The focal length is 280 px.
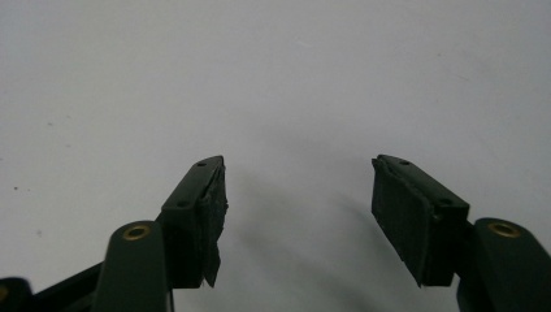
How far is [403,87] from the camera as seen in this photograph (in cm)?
14.9

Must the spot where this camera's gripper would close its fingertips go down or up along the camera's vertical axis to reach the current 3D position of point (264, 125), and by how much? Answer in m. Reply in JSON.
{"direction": "up", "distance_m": 0.022}

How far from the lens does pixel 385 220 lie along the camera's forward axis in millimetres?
87

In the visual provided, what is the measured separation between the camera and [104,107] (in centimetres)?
15.5

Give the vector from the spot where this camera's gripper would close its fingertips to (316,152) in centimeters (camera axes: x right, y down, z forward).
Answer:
(1.0, -0.8, 1.8)

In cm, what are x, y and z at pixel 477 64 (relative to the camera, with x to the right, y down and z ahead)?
(11.3, -5.1, 15.6)

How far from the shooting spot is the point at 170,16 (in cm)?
19.3

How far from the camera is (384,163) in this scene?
3.52 inches

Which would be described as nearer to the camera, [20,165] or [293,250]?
[293,250]

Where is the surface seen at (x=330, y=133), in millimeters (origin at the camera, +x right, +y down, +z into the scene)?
(27, -11, 136)

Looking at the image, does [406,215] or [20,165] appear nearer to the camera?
[406,215]

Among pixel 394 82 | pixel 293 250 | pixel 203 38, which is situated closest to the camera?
pixel 293 250

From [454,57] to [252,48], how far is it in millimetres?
116

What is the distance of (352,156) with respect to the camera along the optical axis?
0.129 meters

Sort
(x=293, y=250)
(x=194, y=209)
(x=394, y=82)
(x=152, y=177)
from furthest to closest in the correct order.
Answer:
1. (x=394, y=82)
2. (x=152, y=177)
3. (x=293, y=250)
4. (x=194, y=209)

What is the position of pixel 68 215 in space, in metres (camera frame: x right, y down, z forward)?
(-0.091, 0.026, 0.123)

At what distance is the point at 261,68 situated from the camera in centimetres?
16.1

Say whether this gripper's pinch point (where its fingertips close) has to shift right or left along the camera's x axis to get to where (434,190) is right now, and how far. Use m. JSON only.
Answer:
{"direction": "right", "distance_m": 0.031}

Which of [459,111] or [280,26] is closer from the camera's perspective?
[459,111]

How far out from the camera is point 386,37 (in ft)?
0.557

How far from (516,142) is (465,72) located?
0.046m

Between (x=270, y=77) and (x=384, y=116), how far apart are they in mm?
64

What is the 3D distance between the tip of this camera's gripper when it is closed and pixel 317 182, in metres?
0.015

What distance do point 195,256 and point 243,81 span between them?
0.111 metres

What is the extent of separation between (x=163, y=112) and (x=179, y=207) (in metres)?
0.097

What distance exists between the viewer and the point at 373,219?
0.116m
